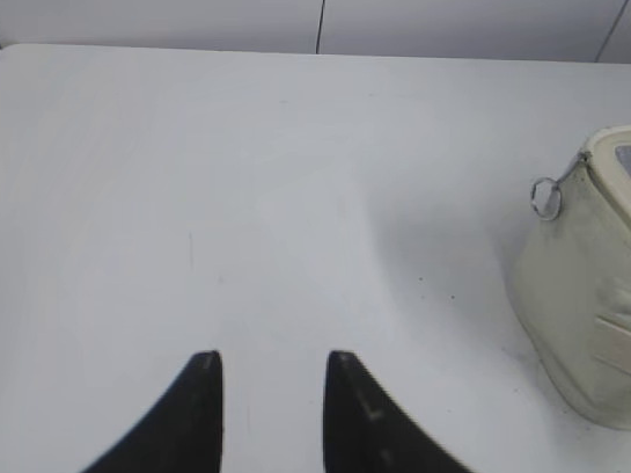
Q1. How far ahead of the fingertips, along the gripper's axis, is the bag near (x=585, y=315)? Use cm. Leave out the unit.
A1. 23

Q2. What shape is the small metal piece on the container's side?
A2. A round ring or loop

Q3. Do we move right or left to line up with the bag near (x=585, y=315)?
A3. right

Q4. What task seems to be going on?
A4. Unclear; perhaps reaching for the container

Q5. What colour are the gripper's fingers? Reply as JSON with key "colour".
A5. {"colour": "black"}

